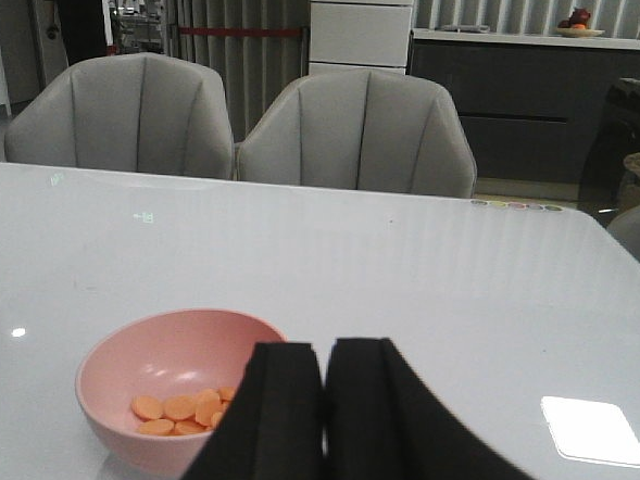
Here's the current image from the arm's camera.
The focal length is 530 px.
From where the camera sits, does point [237, 210] lie nearer than point [216, 314]? Answer: No
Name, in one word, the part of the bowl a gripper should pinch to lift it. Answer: Rim
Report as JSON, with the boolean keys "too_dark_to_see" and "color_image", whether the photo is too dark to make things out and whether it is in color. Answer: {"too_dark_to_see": false, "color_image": true}
Find out if the pink bowl @ [163, 383] is farther than 90 centimeters from the camera Answer: No
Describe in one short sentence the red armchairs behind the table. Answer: The armchairs behind the table are grey, not red.
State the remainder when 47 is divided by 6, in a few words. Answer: The remainder is 5
Determine whether point [49, 116] is located at a distance greater than 170 centimeters from the camera. Answer: No
